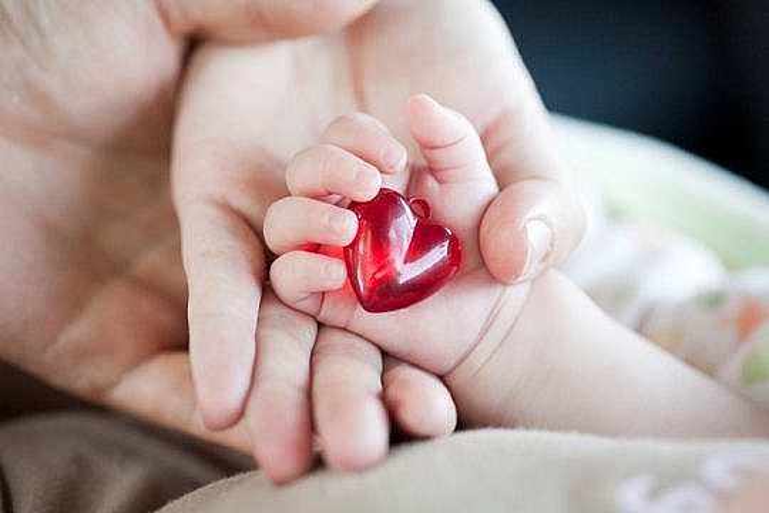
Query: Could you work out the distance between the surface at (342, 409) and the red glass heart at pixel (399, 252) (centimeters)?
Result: Around 4.5 cm.
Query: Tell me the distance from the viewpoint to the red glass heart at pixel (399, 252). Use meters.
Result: It's roughly 0.371 m from the lens.
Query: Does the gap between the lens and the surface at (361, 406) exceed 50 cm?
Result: No.
